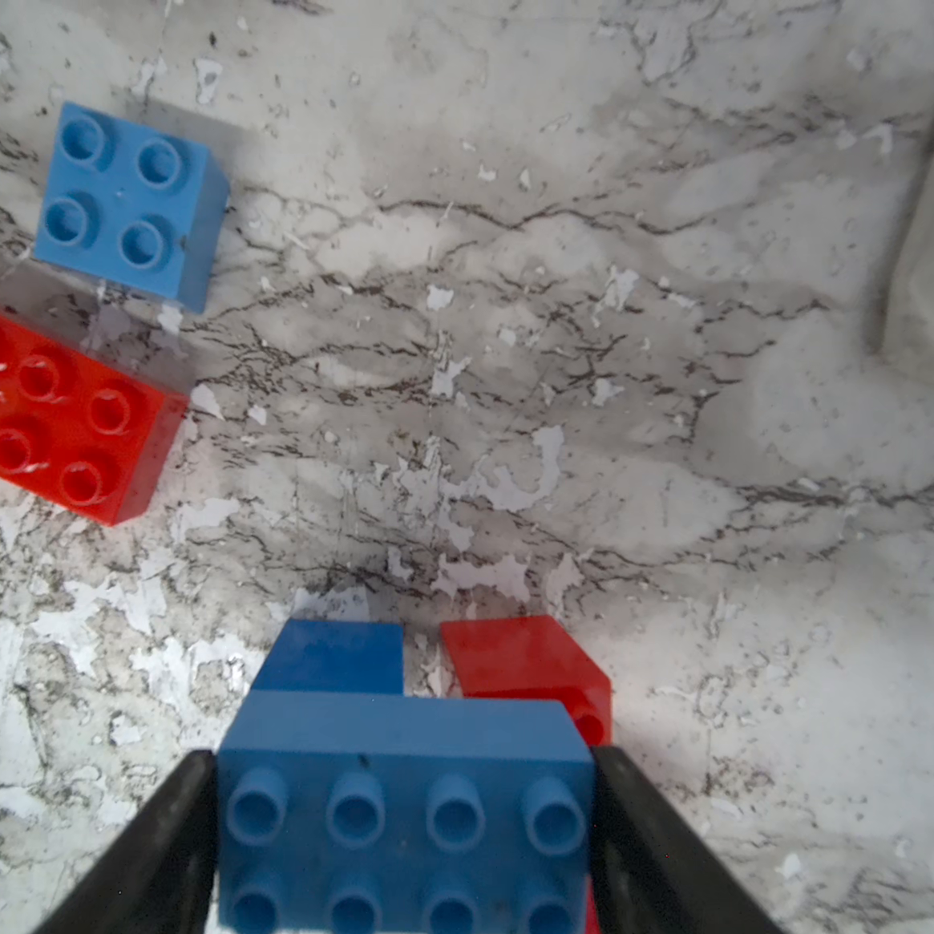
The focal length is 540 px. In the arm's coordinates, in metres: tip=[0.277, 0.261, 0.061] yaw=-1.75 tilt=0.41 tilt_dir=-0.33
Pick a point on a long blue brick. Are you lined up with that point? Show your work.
Long blue brick: pixel (329, 656)
Where the gripper would land: (393, 786)
Offset right in the image ≈ -0.013 m
Offset up in the image ≈ 0.011 m
Image right, in the arm's axes = (cos(yaw), sin(yaw)) = (cos(-1.75), sin(-1.75)) = (-0.178, -0.984)
Image up, in the arm's axes = (-sin(yaw), cos(yaw)) = (0.984, -0.178)
Move = offset right · image right + offset up · image up = -0.013 · (-0.178, -0.984) + 0.011 · (0.984, -0.178) = (0.013, 0.011) m
Goal = tip + move = (0.277, 0.261) + (0.013, 0.011) = (0.290, 0.272) m
Distance to move = √(0.013² + 0.011²) = 0.017 m
Lined up (within 0.02 m)? 0.017 < 0.02, so yes
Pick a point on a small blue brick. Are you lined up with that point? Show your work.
Small blue brick: pixel (137, 192)
Where the gripper would land: (393, 786)
Offset right in the image ≈ -0.055 m
Offset up in the image ≈ 0.107 m
Image right, in the arm's axes = (cos(yaw), sin(yaw)) = (cos(-1.75), sin(-1.75)) = (-0.178, -0.984)
Image up, in the arm's axes = (-sin(yaw), cos(yaw)) = (0.984, -0.178)
Move = offset right · image right + offset up · image up = -0.055 · (-0.178, -0.984) + 0.107 · (0.984, -0.178) = (0.115, 0.035) m
Goal = tip + move = (0.277, 0.261) + (0.115, 0.035) = (0.392, 0.296) m
Distance to move = √(0.115² + 0.035²) = 0.120 m
Lined up (within 0.02 m)? 0.120 ≥ 0.02, so no
